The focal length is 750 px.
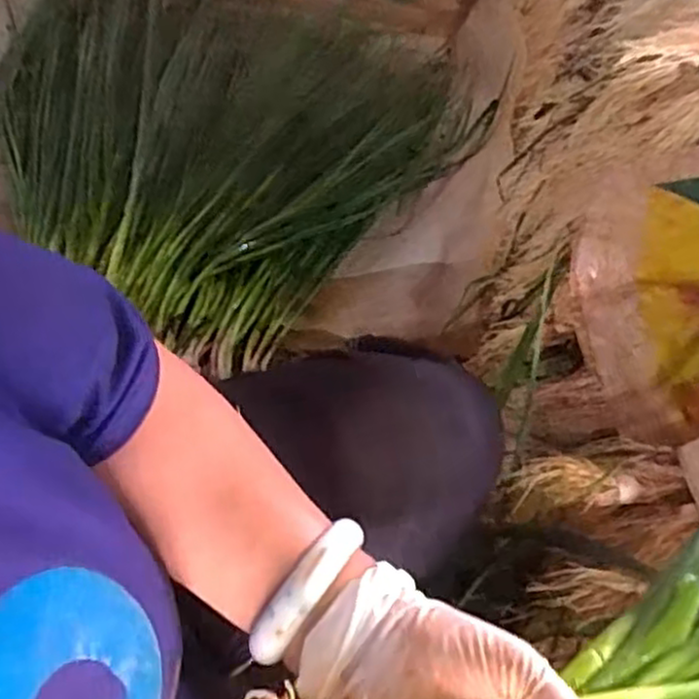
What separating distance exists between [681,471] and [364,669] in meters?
0.259

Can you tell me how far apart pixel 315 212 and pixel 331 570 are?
2.191 feet

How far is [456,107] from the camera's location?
1041 mm

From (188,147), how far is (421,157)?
1.011 ft

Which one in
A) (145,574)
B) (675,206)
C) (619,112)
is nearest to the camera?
(145,574)

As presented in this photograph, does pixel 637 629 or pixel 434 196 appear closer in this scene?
pixel 637 629

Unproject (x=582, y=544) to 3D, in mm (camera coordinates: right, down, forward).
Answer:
(149, 125, 484)

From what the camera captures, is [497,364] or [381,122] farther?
[381,122]

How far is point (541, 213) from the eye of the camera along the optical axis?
2.271 ft

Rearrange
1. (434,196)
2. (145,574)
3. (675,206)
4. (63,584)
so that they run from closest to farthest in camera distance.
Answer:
1. (63,584)
2. (145,574)
3. (675,206)
4. (434,196)

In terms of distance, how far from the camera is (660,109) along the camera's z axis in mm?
582

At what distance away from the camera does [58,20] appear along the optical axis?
1.007m

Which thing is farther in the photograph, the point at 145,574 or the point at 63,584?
the point at 145,574

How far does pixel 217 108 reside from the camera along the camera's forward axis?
103.3cm

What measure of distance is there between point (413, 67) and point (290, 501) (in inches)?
36.51

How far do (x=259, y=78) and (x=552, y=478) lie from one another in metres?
0.789

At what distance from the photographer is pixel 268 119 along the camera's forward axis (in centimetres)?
104.4

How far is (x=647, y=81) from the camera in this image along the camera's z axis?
58.9cm

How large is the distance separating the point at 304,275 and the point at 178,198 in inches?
7.11

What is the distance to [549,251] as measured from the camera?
2.138ft

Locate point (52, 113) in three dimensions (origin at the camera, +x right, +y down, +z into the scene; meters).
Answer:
(-0.421, -0.336, 1.051)

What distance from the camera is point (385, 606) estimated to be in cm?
32.3

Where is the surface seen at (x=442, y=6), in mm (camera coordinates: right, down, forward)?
(152, -559, 1199)
